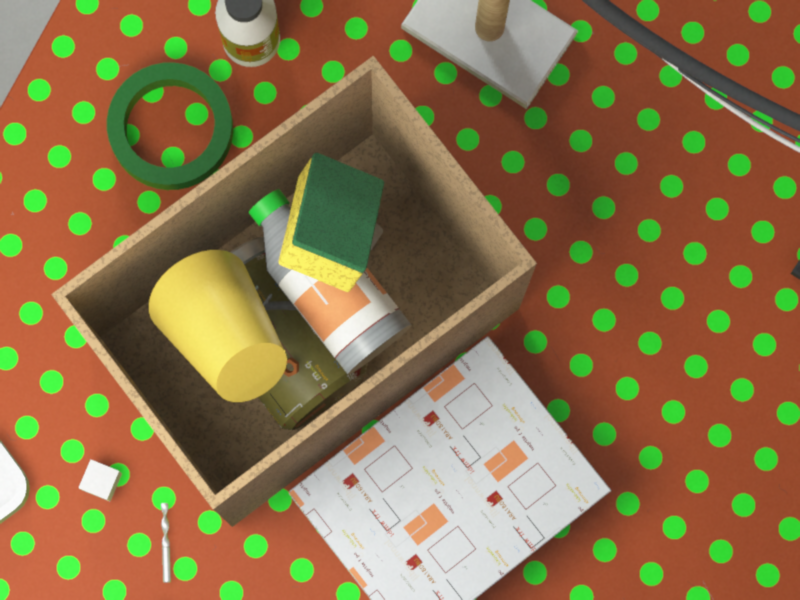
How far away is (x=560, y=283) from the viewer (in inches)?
76.09

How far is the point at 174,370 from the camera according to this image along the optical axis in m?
1.916

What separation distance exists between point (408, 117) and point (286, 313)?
0.205 metres

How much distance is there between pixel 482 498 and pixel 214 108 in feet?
1.306

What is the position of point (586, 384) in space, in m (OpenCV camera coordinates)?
(0.155, 0.070, 1.920)

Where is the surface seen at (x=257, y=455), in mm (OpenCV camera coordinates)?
(-118, 129, 1905)

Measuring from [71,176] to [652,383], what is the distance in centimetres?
51.8

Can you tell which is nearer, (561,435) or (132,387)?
(132,387)

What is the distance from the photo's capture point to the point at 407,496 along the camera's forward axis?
6.046 feet

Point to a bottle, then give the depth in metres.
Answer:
(328, 306), 1.750 metres

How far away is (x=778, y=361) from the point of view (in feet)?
6.312

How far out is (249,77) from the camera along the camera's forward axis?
1.958 meters

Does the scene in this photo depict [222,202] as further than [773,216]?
No

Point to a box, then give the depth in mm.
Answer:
(450,486), 1844 mm

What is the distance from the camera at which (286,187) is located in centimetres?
190.0

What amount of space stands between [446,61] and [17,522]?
1.734 feet

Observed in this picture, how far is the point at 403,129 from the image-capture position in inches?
70.51

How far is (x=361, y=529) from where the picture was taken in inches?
72.37
